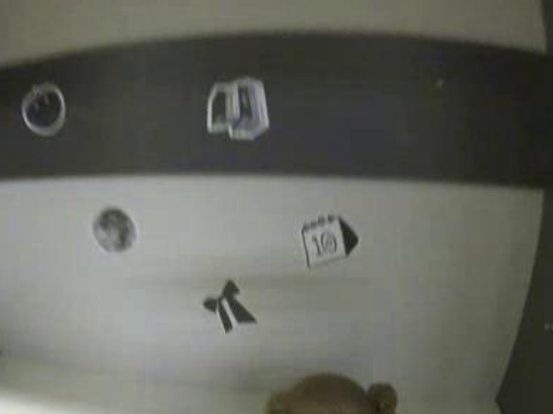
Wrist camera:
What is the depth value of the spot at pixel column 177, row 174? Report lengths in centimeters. ~32.7 cm
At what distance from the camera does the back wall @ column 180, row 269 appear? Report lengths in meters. ~0.340 m
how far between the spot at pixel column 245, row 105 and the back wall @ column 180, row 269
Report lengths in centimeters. ~14.8 cm
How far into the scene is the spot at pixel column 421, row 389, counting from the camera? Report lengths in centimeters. ~33.5 cm
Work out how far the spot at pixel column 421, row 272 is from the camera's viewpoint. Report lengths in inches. ~12.6 in
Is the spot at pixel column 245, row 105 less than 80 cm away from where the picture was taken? yes
